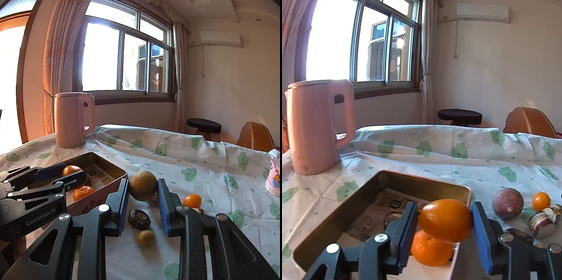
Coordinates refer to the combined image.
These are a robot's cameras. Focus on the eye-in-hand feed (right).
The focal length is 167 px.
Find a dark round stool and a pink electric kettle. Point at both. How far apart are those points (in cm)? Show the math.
Dark round stool: pixel (459, 116), depth ≈ 199.3 cm
Pink electric kettle: pixel (318, 127), depth ≈ 28.6 cm
Difference in the image plane ≈ 69.8 cm
Depth difference = 199.3 - 28.6 = 170.7 cm
Distance = √(difference in the image plane² + depth difference²) = √(69.8² + 170.7²) = 184.4 cm
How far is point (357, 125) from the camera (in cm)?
129.2
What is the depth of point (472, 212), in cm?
11.2
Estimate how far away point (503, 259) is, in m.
0.07
